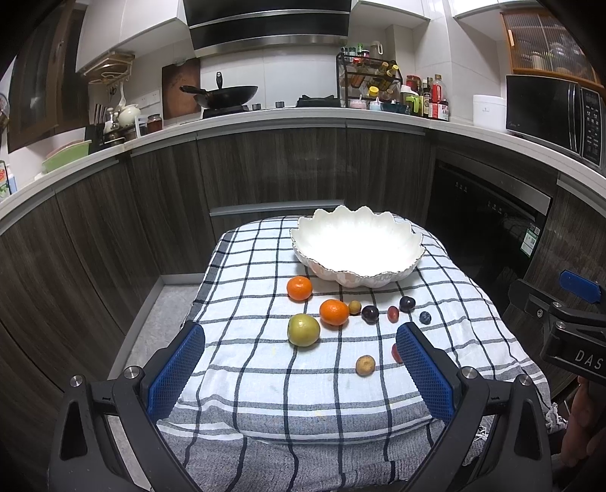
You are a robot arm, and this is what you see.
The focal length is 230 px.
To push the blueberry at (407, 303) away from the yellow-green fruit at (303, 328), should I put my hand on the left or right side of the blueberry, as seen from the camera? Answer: left
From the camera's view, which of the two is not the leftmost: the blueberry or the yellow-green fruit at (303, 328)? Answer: the blueberry
